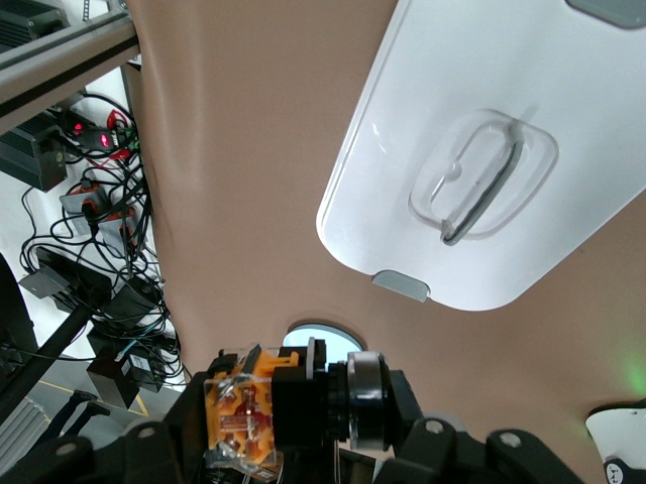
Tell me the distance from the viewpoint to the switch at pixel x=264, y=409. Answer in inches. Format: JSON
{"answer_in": 5.3}

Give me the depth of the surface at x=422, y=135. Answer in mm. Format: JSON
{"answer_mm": 318}

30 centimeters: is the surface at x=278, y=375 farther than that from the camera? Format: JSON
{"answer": false}

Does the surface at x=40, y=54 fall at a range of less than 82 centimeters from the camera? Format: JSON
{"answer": true}

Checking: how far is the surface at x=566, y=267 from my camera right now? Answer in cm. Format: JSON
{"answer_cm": 56.1}

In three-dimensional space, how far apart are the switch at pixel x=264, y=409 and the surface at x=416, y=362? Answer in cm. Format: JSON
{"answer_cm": 73.6}

